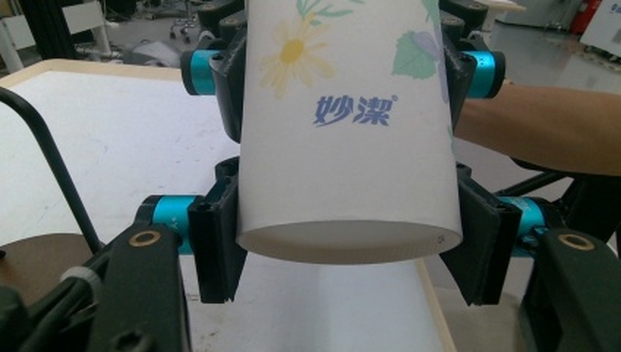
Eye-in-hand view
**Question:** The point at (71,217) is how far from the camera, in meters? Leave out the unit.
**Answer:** 0.257

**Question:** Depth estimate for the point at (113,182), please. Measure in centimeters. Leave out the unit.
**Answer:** 29.7

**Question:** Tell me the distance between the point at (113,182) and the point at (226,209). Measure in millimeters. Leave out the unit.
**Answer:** 275

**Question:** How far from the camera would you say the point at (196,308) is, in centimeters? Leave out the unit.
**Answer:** 20.5

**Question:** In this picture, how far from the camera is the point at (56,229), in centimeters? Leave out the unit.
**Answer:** 24.5

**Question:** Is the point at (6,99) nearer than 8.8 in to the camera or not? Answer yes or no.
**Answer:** yes

